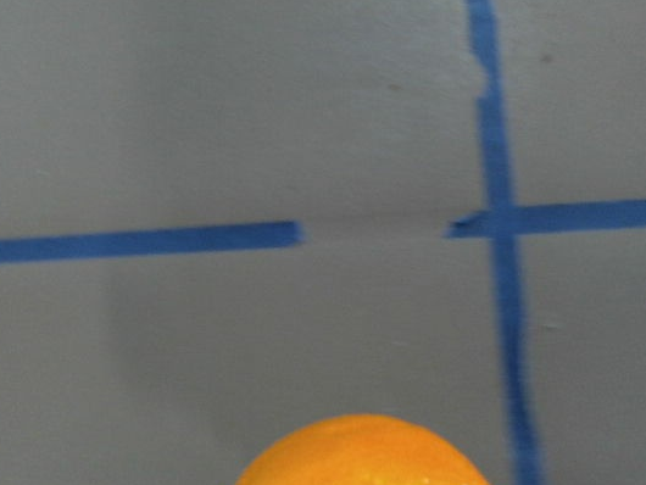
Distance of the spot at pixel (502,0) from the lens, in cm? Digits only. -> 20.9
Where along the depth axis is the spot at pixel (222,140), counting from the camera, in cm? Digits only. -> 21.9
Camera-to-spot at pixel (441,288) range, in cm? Digits only. -> 20.3
What's the distance from my viewpoint to the spot at pixel (181,68), in cm? Digits only. -> 22.4
